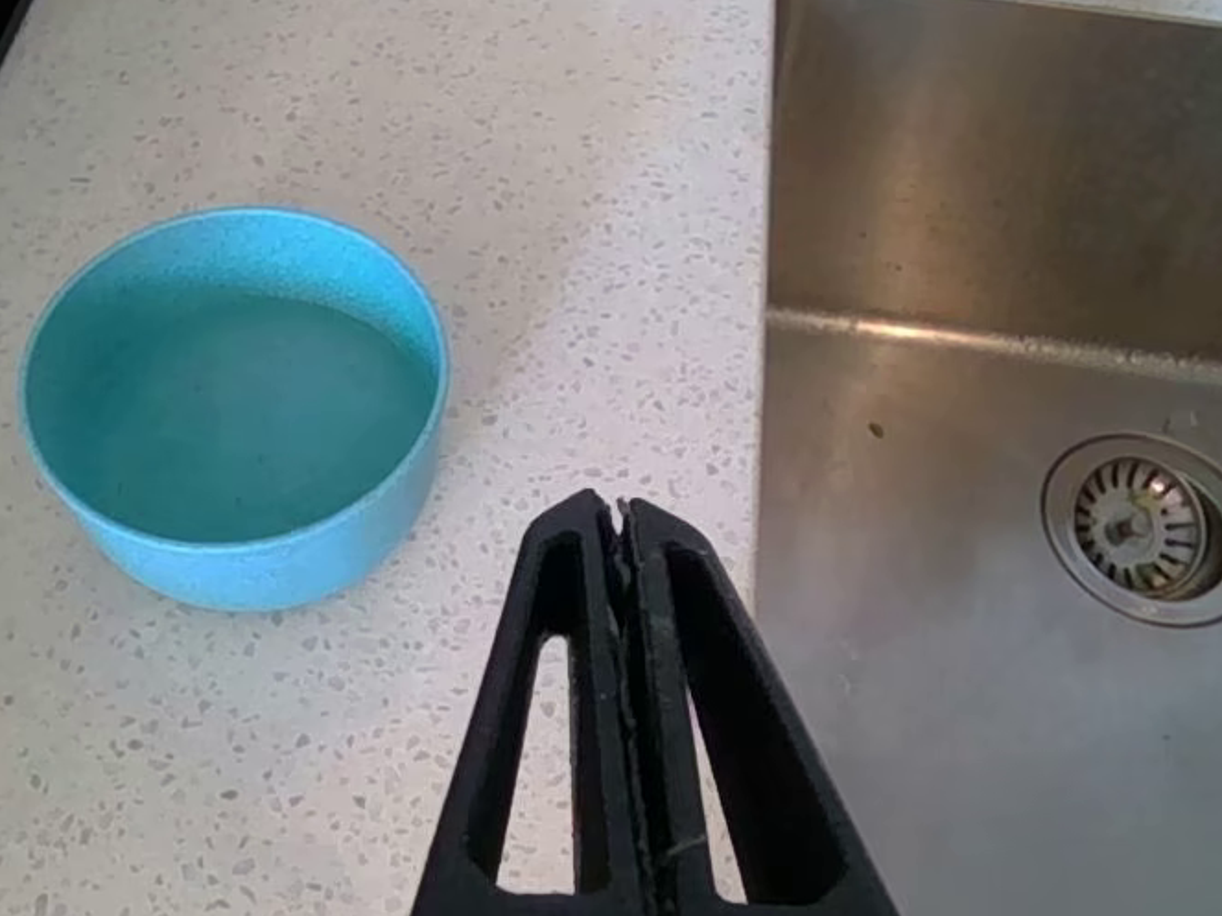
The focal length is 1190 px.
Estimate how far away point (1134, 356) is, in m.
0.526
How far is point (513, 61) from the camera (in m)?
0.460
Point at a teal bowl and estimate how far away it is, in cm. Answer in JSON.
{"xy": [235, 406], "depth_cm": 37.7}
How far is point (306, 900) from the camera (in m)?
0.324
